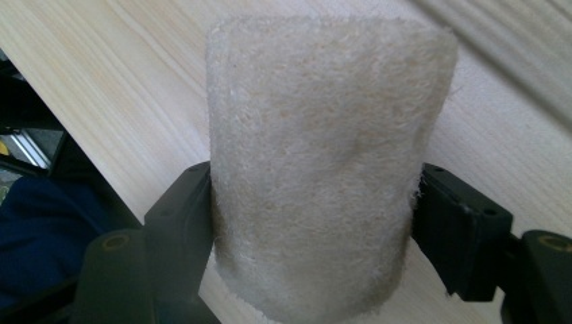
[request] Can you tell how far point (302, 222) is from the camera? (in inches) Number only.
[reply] 2.7
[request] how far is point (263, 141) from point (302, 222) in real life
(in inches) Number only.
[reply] 0.8
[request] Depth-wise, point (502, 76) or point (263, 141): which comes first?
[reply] point (263, 141)
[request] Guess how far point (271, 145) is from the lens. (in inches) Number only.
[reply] 2.5
